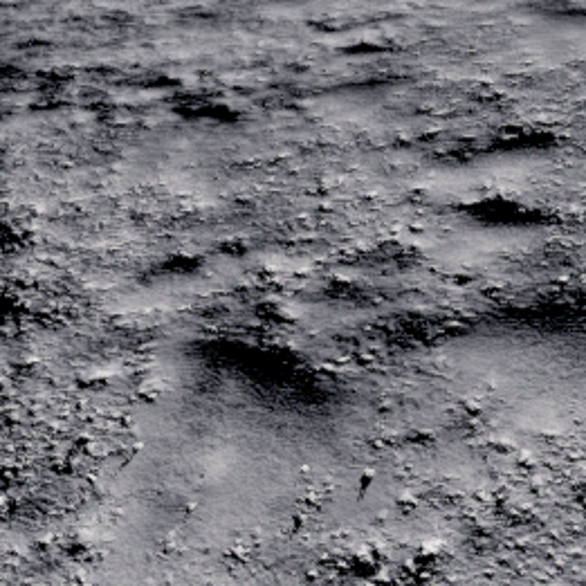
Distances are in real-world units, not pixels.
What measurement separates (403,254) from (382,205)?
69 centimetres

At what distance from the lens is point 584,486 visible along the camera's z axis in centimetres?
293

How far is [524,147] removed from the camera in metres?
5.37

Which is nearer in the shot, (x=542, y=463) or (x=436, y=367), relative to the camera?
(x=542, y=463)

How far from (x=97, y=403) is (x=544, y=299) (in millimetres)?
2573

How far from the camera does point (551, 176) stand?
16.2 feet

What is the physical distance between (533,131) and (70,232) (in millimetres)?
3776

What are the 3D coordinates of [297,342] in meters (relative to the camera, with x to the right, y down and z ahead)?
(0.06, 0.28, 4.29)

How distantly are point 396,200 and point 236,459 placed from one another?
236 centimetres

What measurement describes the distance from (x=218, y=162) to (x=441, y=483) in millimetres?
4132

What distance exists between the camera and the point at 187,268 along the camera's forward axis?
5289 millimetres

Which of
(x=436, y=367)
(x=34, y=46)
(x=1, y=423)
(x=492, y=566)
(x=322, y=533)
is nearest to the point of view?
(x=492, y=566)

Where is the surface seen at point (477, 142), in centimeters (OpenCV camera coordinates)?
(151, -123, 563)

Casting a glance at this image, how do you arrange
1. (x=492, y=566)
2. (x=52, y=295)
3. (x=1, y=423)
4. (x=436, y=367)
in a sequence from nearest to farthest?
(x=492, y=566) < (x=436, y=367) < (x=1, y=423) < (x=52, y=295)

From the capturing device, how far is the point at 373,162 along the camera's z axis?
229 inches

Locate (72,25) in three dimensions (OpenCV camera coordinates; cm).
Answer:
(-325, -417, 1205)

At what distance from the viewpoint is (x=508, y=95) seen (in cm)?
618

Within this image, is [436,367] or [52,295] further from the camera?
[52,295]

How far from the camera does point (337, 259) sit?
4851mm

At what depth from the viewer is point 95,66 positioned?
9.92 m

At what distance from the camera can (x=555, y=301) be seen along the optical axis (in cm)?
388

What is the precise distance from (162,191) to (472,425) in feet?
12.6
